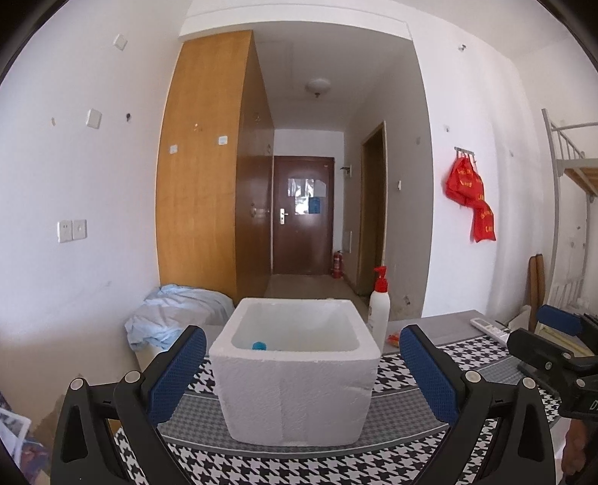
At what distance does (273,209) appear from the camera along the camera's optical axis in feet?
12.823

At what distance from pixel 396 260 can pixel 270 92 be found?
2387mm

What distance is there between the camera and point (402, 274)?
178.7cm

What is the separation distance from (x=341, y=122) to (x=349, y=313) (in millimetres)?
3719

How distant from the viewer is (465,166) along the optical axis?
48.45 inches

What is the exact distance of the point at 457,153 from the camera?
50.88 inches

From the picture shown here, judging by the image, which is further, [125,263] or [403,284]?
[403,284]

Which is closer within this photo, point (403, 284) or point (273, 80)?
point (403, 284)

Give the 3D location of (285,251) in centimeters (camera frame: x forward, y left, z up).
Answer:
(398.5, 22.6, -15.9)

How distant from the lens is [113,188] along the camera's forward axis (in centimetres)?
92.4

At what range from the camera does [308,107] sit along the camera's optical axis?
290.5cm

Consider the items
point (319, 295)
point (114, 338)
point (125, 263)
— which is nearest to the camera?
point (114, 338)

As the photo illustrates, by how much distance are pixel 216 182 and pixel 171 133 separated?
527 mm

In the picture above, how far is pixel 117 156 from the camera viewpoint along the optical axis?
0.917m

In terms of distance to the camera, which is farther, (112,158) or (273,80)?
(273,80)

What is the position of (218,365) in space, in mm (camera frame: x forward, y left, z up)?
(204, 83, -124)

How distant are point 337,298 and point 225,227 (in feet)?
6.420

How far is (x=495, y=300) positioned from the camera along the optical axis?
143.5cm

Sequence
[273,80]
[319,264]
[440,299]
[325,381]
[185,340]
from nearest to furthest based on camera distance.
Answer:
[185,340] → [325,381] → [440,299] → [273,80] → [319,264]

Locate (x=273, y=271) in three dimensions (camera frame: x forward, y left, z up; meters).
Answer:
(4.024, 0.442, -0.502)

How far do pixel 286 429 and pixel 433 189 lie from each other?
1.537 meters

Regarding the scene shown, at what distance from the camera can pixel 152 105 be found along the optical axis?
3.722 ft

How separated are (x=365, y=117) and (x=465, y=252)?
6.923ft
